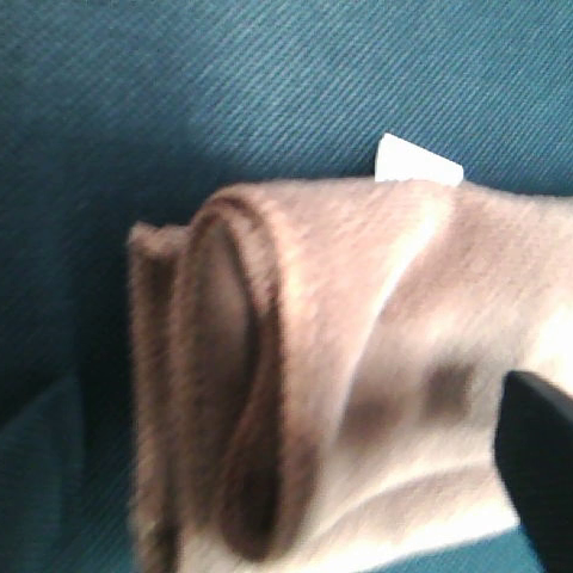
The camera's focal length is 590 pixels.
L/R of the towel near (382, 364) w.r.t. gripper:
right
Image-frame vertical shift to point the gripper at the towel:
up
